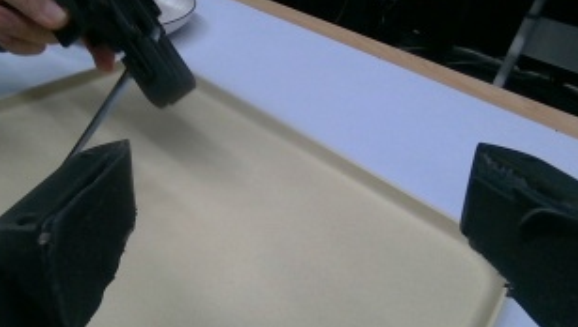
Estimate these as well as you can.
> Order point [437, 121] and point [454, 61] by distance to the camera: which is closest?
Point [437, 121] is nearer the lens.
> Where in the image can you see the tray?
[255, 230]
